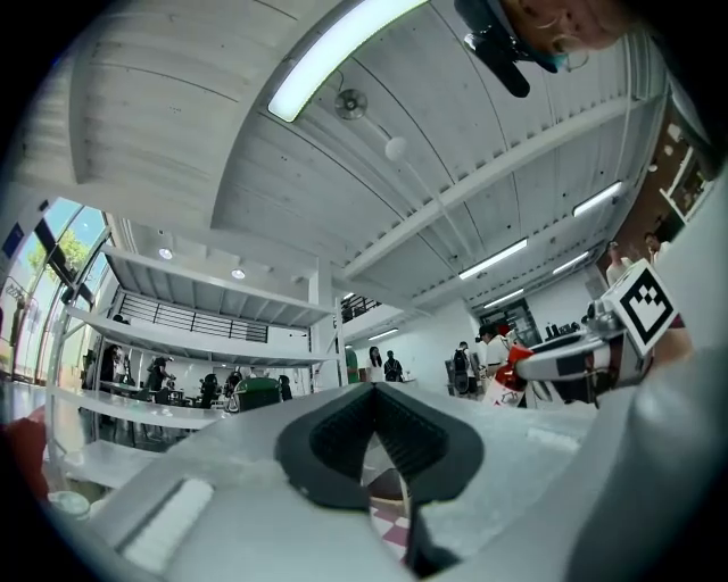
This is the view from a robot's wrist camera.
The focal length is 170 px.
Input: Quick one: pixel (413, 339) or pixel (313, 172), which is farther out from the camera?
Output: pixel (413, 339)
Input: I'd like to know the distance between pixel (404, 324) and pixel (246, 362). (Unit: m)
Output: 4.19
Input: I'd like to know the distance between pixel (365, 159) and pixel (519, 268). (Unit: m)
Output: 4.25
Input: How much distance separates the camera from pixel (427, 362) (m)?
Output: 4.14
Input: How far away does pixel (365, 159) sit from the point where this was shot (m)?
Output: 1.28
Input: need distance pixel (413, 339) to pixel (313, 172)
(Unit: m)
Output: 4.32
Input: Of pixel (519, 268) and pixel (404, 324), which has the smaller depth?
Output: pixel (519, 268)
